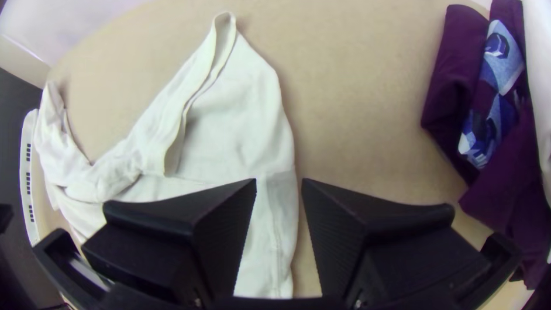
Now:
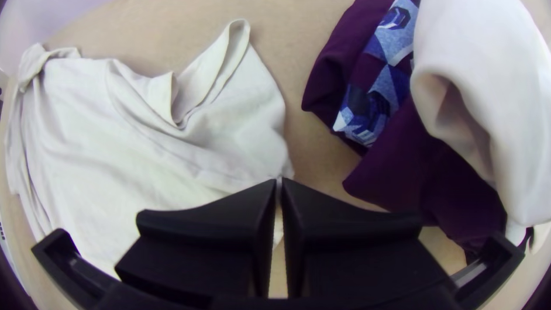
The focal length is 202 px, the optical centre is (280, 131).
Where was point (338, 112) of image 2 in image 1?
[462, 135]
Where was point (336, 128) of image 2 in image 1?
[461, 151]
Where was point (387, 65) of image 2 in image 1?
[498, 94]
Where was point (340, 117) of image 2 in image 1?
[464, 140]
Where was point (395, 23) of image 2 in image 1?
[500, 52]
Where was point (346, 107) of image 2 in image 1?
[470, 132]
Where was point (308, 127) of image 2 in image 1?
[420, 143]
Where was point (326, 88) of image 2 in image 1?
[448, 109]
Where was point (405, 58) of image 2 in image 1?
[511, 89]
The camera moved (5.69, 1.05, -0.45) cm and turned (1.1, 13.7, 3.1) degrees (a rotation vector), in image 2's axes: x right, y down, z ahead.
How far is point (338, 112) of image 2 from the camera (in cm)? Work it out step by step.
Match in image 1: (462, 135)
Lens distortion: too large to triangulate
Depth ≈ 11.7 cm
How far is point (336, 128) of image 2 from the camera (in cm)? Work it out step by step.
Match in image 1: (461, 151)
Lens distortion: too large to triangulate
Depth ≈ 11.4 cm
